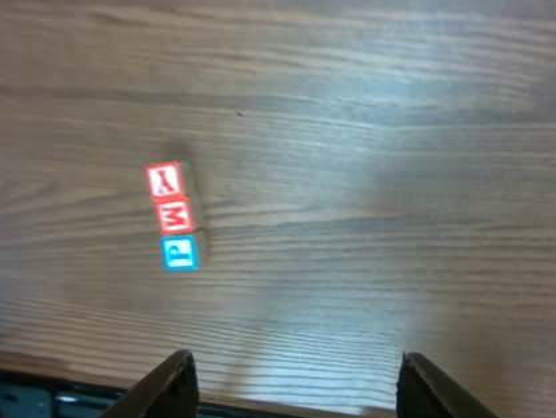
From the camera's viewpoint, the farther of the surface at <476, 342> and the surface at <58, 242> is the surface at <58, 242>.
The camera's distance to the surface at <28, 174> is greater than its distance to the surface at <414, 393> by 353 millimetres.
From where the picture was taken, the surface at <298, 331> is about 400 millimetres away.
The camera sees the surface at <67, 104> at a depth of 416 millimetres.
